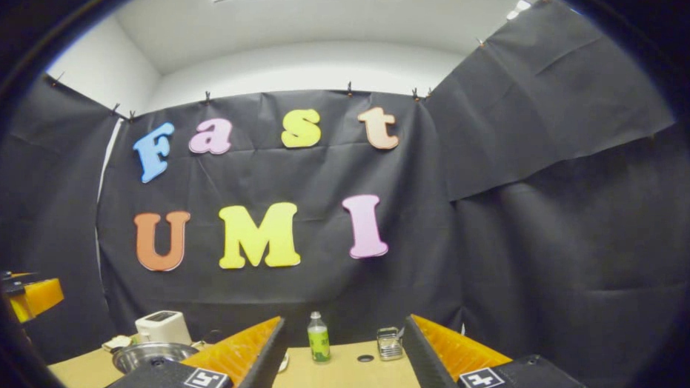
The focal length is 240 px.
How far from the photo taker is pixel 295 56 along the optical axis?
1692mm

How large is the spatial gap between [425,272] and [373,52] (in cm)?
205.3

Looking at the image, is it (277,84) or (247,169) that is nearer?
(247,169)

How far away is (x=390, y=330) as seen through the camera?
65.1 centimetres

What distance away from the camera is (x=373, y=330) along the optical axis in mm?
861

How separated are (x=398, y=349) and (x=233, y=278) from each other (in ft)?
2.416

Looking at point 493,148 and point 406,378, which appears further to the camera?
point 493,148

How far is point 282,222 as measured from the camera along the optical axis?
1.017 metres

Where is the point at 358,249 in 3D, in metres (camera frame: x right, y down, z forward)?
(0.058, 0.266, 0.991)

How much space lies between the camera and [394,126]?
1.346m

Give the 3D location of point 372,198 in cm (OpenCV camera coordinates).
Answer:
(12.6, 2.4, 109.1)

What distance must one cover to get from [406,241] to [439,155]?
58.6 centimetres

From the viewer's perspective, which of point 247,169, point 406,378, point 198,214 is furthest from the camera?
point 247,169

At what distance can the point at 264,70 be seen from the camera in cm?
150.2

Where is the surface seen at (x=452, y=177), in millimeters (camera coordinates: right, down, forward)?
(538, -110, 1117)

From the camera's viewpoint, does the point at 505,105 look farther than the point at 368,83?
No

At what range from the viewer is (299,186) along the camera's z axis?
110.8cm

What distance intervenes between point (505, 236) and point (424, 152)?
2.261 feet

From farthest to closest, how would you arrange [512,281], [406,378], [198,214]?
[198,214]
[512,281]
[406,378]

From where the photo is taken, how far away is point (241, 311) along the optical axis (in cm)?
82.5

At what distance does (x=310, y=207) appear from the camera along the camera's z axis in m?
1.066

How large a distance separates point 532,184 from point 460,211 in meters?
0.430

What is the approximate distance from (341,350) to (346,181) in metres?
0.833
